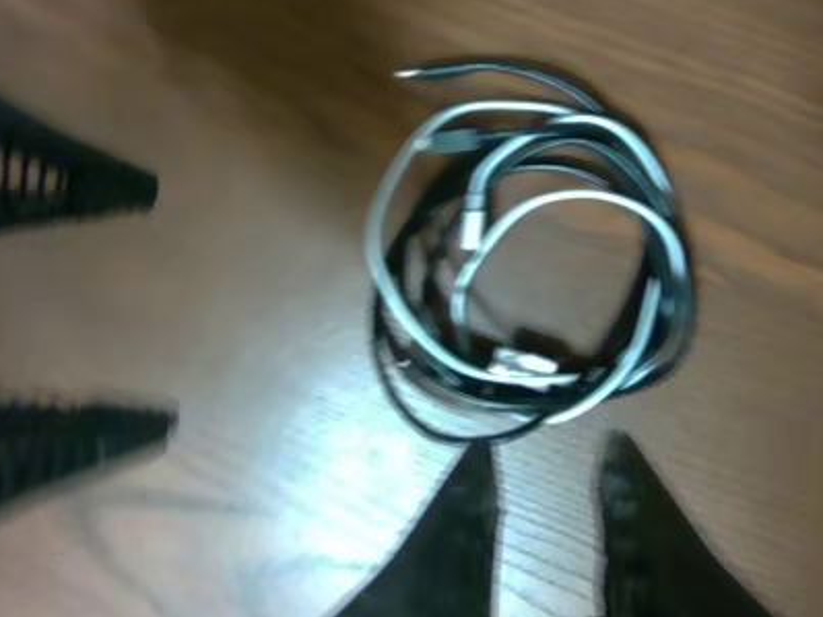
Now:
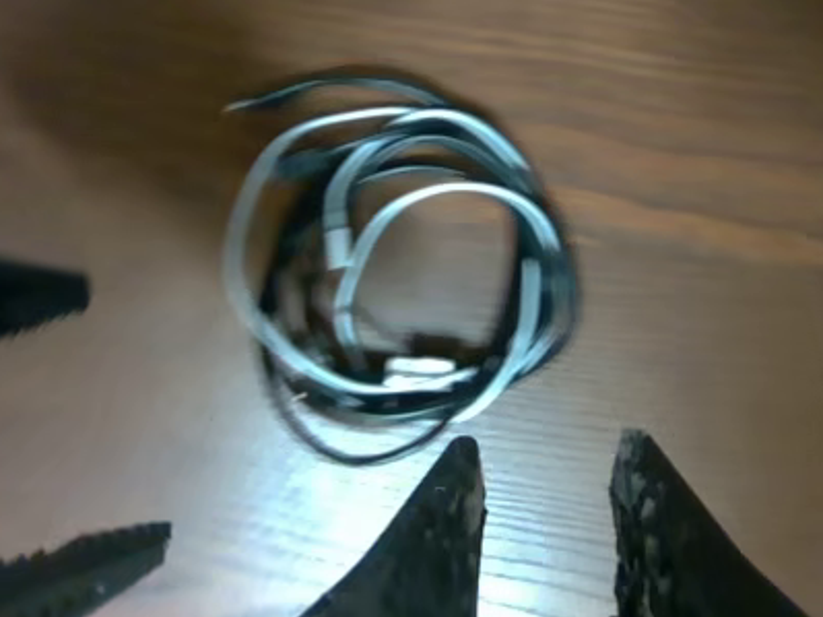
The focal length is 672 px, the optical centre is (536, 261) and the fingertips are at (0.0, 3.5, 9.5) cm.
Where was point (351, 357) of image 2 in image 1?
[459, 337]
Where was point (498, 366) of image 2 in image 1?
[600, 378]
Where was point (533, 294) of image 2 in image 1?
[649, 315]
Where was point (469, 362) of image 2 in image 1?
[573, 368]
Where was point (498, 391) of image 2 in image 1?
[593, 403]
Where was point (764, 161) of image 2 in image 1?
out of view
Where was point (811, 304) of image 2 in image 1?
out of view
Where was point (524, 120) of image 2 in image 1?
[677, 144]
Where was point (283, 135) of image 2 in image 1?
[445, 111]
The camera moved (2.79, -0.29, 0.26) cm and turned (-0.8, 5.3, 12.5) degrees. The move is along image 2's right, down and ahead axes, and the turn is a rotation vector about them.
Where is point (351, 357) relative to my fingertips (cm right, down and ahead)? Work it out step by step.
Same point in image 1: (459, 337)
Lens distortion: small
Corrected for the turn = (459, 337) rotated by (0.8, -5.3, -12.5) degrees = (413, 350)
Shift in x = 413 - 351 = 62 px
Pixels from centre = 413 - 536 = -123 px
Depth = (focal length × move right - pixels from centre × move ahead) / shift = (672 × 2.79 - (-123) × 0.26) / 62 = (1874.88 - (-31.98)) / 62 = 1906.86 / 62 = 30.8 cm
Right of the camera = (x - centre x) × depth / focal length = (351 - 536) × 30.8 / 672 = -8.5 cm
Down from the camera = (y - centre y) × depth / focal length = (357 - 261) × 30.8 / 672 = 4.4 cm
Offset = (right, down, depth) - fingertips = (-8.5, 4.4, 30.8) - (0.0, 3.5, 9.5) = (-8.5, 0.9, 21.3) cm
If I closed now, would that point be between the fingertips? no
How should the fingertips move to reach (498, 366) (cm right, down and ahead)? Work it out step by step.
Same point in image 1: (600, 378)
Lens distortion: small
Corrected for the turn = (600, 378) rotated by (0.8, -5.3, -12.5) degrees = (561, 358)
Shift in x = 561 - 498 = 63 px
Pixels from centre = 561 - 536 = 25 px
Depth = (focal length × move right - pixels from centre × move ahead) / shift = (672 × 2.79 - 25 × 0.26) / 63 = (1874.88 - 6.5) / 63 = 1868.38 / 63 = 29.7 cm
Right of the camera = (x - centre x) × depth / focal length = (498 - 536) × 29.7 / 672 = -1.7 cm
Down from the camera = (y - centre y) × depth / focal length = (366 - 261) × 29.7 / 672 = 4.6 cm
Offset = (right, down, depth) - fingertips = (-1.7, 4.6, 29.7) - (0.0, 3.5, 9.5) = (-1.7, 1.1, 20.2) cm
If I closed now, would that point be between the fingertips? no
